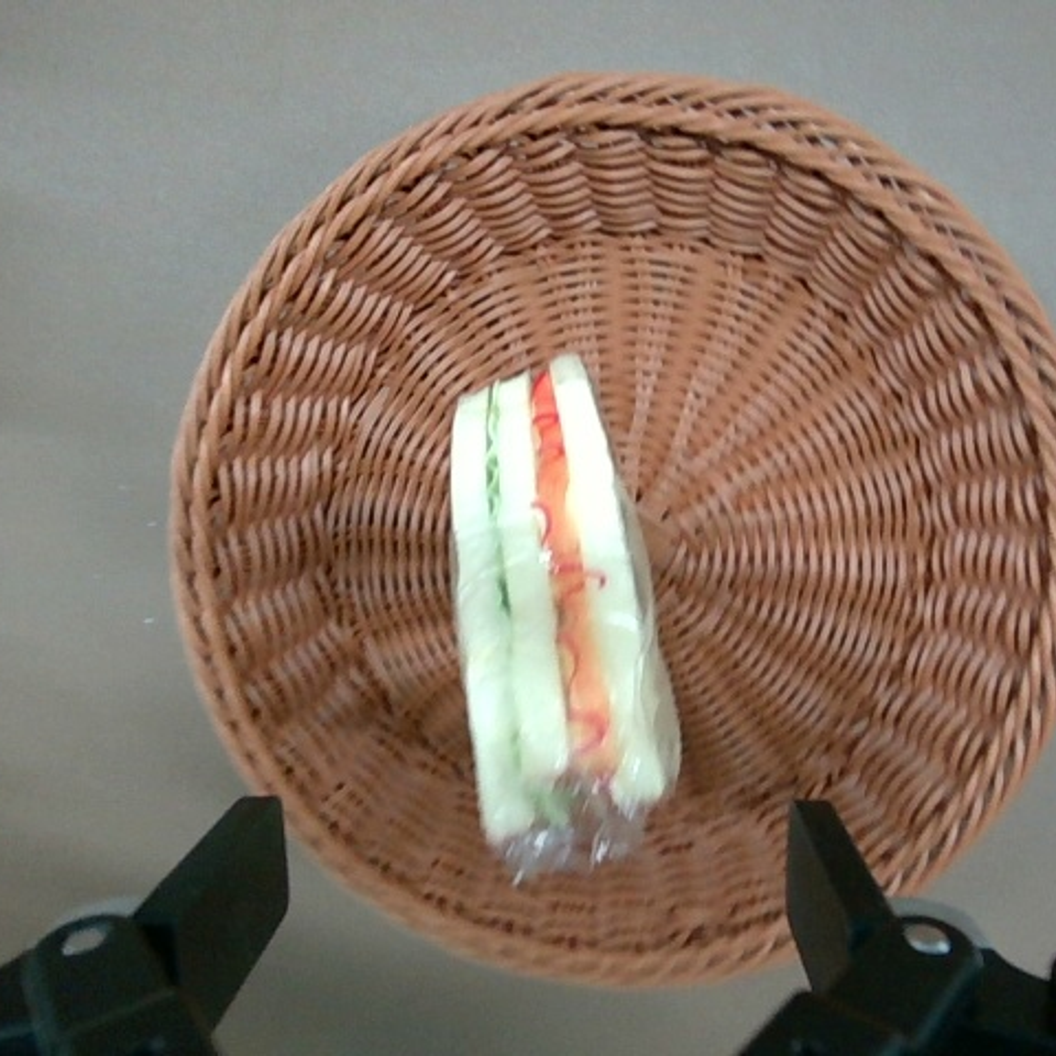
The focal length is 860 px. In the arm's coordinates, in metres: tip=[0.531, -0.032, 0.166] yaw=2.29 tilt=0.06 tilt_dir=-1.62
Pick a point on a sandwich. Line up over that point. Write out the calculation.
Sandwich: pixel (559, 628)
Going straight down, the gripper lands at: (563, 729)
Gap right in the picture ≈ -0.001 m
Gap up in the picture ≈ 0.021 m
Picture right, in the arm's axes = (cos(yaw), sin(yaw)) = (cos(2.29), sin(2.29)) = (-0.659, 0.752)
Picture up, in the arm's axes = (-sin(yaw), cos(yaw)) = (-0.752, -0.659)
Move = gap right × picture right + gap up × picture up = -0.001 × (-0.659, 0.752) + 0.021 × (-0.752, -0.659) = (-0.015, -0.015) m
New position = tip + move = (0.531, -0.032) + (-0.015, -0.015) = (0.516, -0.047) m
Length of the move = √((-0.015)² + (-0.015)²) = 0.021 m
Lined up already (within 0.02 m)? 0.021 ≥ 0.02, so no
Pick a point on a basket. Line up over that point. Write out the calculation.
Basket: pixel (887, 553)
Going straight down, the gripper lands at: (563, 729)
Gap right in the picture ≈ 0.108 m
Gap up in the picture ≈ 0.028 m
Picture right, in the arm's axes = (cos(yaw), sin(yaw)) = (cos(2.29), sin(2.29)) = (-0.659, 0.752)
Picture up, in the arm's axes = (-sin(yaw), cos(yaw)) = (-0.752, -0.659)
Move = gap right × picture right + gap up × picture up = 0.108 × (-0.659, 0.752) + 0.028 × (-0.752, -0.659) = (-0.092, 0.063) m
New position = tip + move = (0.531, -0.032) + (-0.092, 0.063) = (0.439, 0.031) m
Length of the move = √((-0.092)² + 0.063²) = 0.112 m
Lined up already (within 0.02 m)? 0.112 ≥ 0.02, so no
